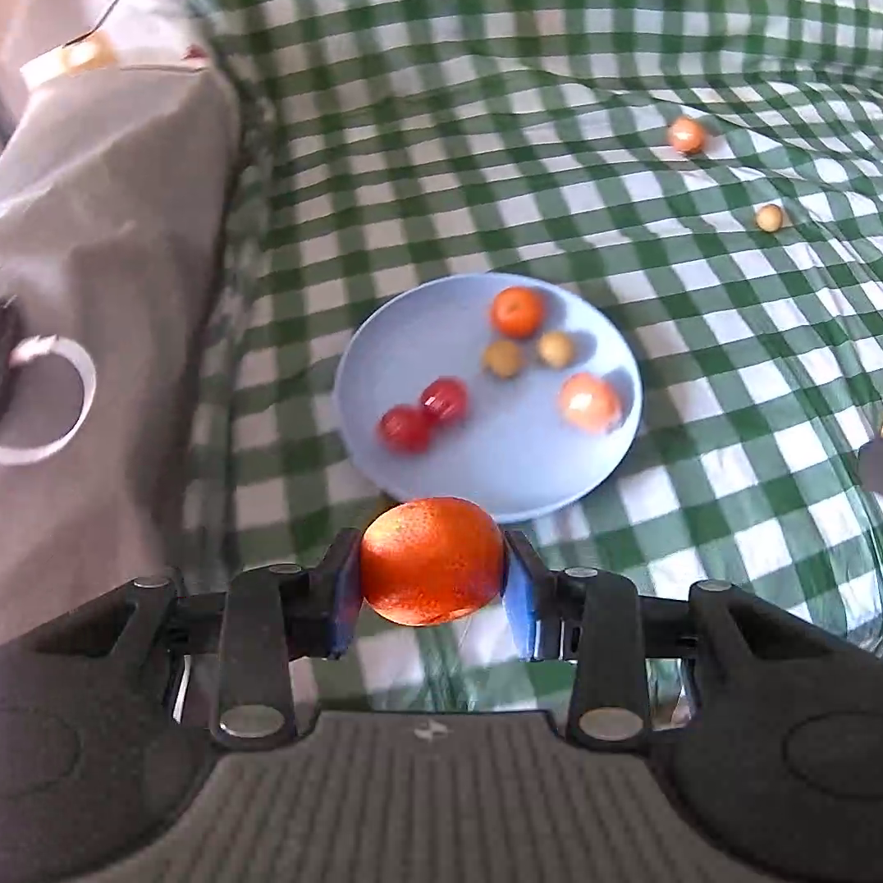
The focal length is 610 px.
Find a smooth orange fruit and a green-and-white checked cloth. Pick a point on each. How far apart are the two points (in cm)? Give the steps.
Smooth orange fruit: at (587, 401), depth ≈ 36.7 cm
Green-and-white checked cloth: at (464, 46), depth ≈ 59.7 cm
Offset in the image plane ≈ 39.5 cm
Depth offset = 59.7 − 36.7 = 23.0 cm
Straight-line distance = √(offset in the image plane² + depth offset²) = √(39.5² + 23.0²) = 45.7 cm
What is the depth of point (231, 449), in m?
0.391
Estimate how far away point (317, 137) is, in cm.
60.4
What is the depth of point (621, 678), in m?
0.068
